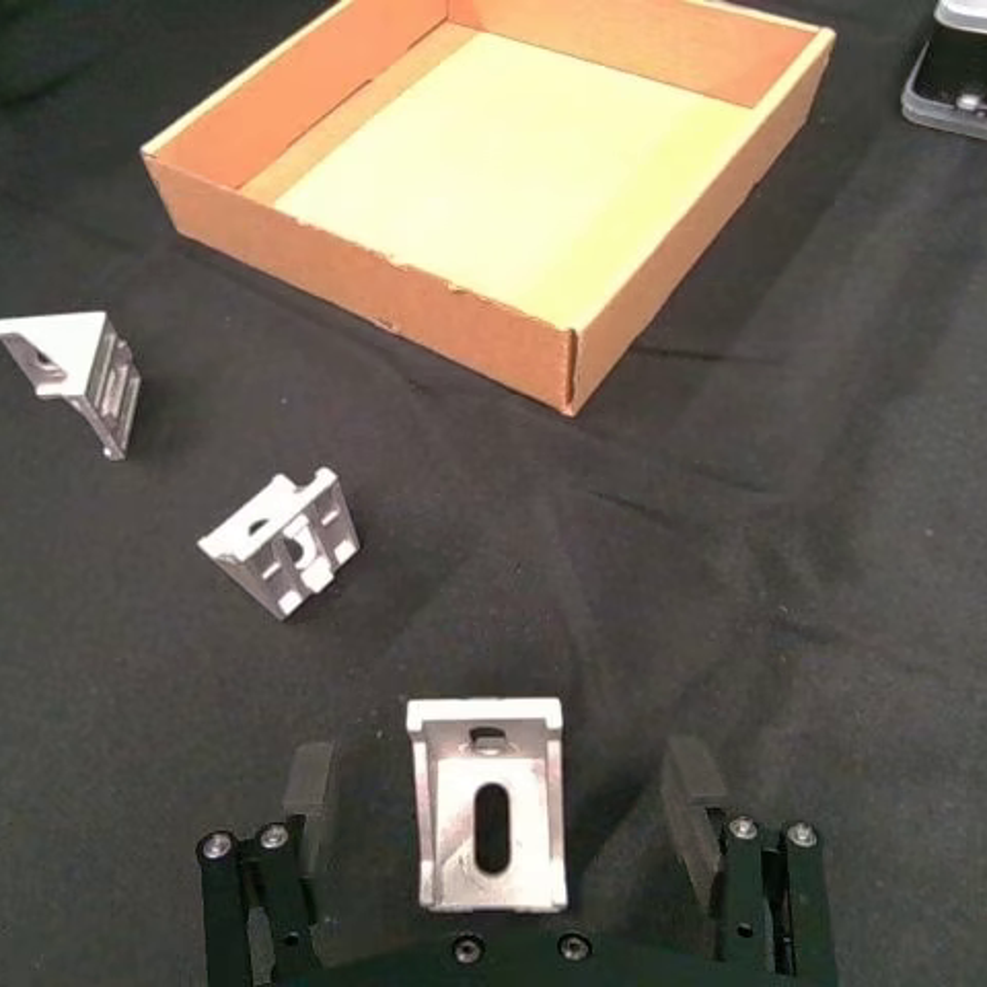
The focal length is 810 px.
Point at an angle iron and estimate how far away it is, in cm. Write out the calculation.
Position in the image: (486, 833)
Endpoints: (484, 700), (489, 910)
Apparent span = sqrt((489 - 484)^2 + (910 - 700)^2) = 210 px
Actual span ≈ 5.1 cm
Depth = focal length * actual span / apparent span = 810 * 5.1 / 210 = 19.7 cm
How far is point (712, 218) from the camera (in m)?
0.305
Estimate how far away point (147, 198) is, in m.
0.367
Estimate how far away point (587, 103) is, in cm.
37.9
